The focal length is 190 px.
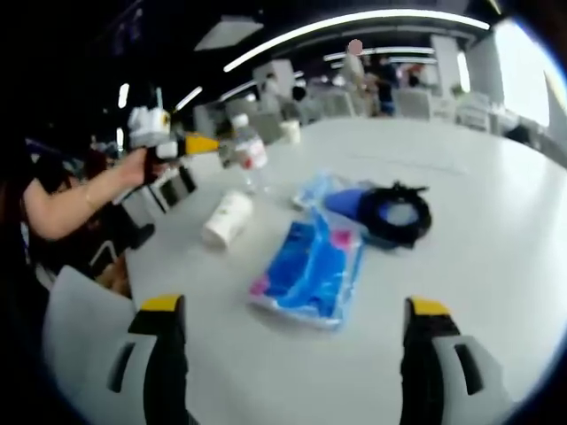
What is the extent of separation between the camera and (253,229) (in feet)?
1.03

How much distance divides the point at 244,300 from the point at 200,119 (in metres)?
5.33

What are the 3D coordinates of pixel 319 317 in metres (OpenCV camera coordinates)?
(0.025, 0.092, 0.151)

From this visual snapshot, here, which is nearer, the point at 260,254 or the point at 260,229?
the point at 260,254

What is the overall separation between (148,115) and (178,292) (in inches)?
11.74

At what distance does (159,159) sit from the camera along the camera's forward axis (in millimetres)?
256

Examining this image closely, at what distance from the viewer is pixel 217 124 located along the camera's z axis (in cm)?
442.7

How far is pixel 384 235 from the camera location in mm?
203

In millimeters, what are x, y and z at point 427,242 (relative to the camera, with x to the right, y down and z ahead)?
(177, 35, 197)

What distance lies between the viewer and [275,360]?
0.14 metres

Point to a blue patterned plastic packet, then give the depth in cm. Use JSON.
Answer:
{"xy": [312, 270], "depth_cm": 18.7}

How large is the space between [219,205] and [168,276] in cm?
16.0

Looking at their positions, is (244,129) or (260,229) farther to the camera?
(244,129)

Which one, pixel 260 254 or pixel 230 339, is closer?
pixel 230 339

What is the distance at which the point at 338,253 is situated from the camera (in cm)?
21.2

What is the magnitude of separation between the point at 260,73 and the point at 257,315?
17.213ft

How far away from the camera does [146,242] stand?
0.40 metres

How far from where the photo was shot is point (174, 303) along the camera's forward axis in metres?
0.08
